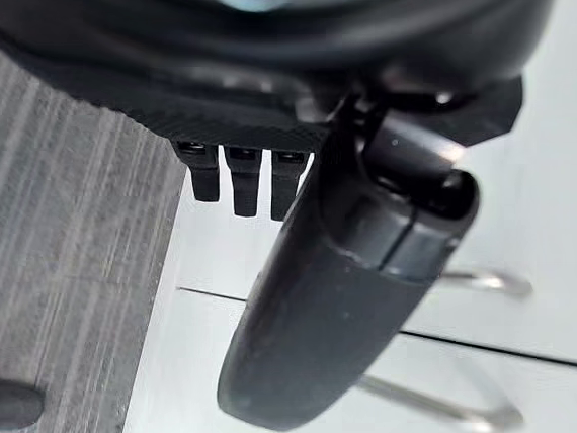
Between point x=28, y=310 and point x=129, y=215, the one lying at greater depth is point x=129, y=215.
Of point x=440, y=277 and point x=62, y=370, the one nearer the lens is point x=440, y=277.
Point x=179, y=184 lies at roughly 70.5 centimetres from the camera.
The scene depth at point x=80, y=306 is 57.1 centimetres.
